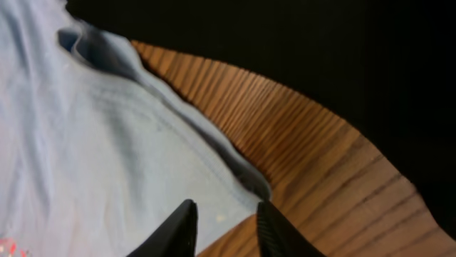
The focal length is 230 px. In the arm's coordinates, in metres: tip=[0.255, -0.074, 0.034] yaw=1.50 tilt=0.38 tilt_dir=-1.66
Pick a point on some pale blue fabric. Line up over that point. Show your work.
Pale blue fabric: pixel (112, 152)
Where the gripper would land: (254, 159)
Offset right in the picture: about -0.115 m
Offset up in the picture: about -0.023 m, ignoring height (the point only appears above the landing spot because of the viewpoint)
Picture right, in the arm's axes = (cos(yaw), sin(yaw)) = (cos(1.50), sin(1.50)) = (0.071, 0.997)
Picture up, in the arm's axes = (-sin(yaw), cos(yaw)) = (-0.997, 0.071)
Move = offset right * picture right + offset up * picture up = -0.115 * (0.071, 0.997) + (-0.023) * (-0.997, 0.071) = (0.015, -0.116) m
Goal = tip + move = (0.255, -0.074) + (0.015, -0.116) = (0.270, -0.190) m
Distance to move = sqrt(0.015^2 + (-0.116)^2) = 0.117 m
Lined up before moving (within 0.02 m)? 0.117 >= 0.02, so no
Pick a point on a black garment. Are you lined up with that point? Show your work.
Black garment: pixel (361, 53)
Where the gripper would land: (254, 159)
Offset right in the picture: about 0.041 m
Offset up in the picture: about 0.061 m
Picture right, in the arm's axes = (cos(yaw), sin(yaw)) = (cos(1.50), sin(1.50)) = (0.071, 0.997)
Picture up, in the arm's axes = (-sin(yaw), cos(yaw)) = (-0.997, 0.071)
Move = offset right * picture right + offset up * picture up = 0.041 * (0.071, 0.997) + 0.061 * (-0.997, 0.071) = (-0.058, 0.045) m
Goal = tip + move = (0.255, -0.074) + (-0.058, 0.045) = (0.197, -0.029) m
Distance to move = sqrt((-0.058)^2 + 0.045^2) = 0.073 m
Lined up (within 0.02 m)? 0.073 >= 0.02, so no
